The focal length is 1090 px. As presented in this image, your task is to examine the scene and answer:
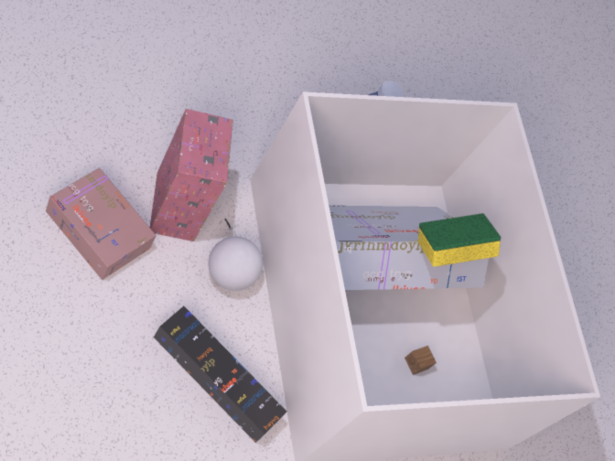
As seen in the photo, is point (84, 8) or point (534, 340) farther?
point (84, 8)

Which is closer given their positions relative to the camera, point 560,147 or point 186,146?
point 186,146

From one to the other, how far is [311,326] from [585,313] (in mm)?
502

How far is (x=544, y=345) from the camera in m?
1.354

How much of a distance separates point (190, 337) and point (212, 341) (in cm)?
2.8

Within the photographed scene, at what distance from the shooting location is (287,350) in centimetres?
135.8

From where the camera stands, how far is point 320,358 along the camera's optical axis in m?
1.258

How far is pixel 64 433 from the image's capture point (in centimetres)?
125.4

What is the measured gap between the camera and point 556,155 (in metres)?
1.710

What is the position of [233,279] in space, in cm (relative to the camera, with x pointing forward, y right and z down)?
(136.1, -9.2, 6.1)

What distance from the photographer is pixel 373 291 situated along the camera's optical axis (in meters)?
1.480

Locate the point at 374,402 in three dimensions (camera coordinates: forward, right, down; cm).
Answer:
(140.4, 8.7, 22.1)

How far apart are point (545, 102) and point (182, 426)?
824mm

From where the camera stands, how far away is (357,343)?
143.5 cm

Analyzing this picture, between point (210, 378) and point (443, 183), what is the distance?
19.41 inches

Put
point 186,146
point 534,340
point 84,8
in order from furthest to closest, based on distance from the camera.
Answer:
point 84,8, point 534,340, point 186,146

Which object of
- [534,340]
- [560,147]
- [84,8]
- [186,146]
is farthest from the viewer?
[560,147]

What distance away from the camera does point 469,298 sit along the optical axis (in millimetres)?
1523

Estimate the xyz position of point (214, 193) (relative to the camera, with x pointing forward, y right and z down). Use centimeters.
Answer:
(131.2, -11.2, -4.5)

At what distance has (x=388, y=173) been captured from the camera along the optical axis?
5.037 feet

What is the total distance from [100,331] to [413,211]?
45.3cm

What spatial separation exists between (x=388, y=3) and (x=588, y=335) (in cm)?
60.4
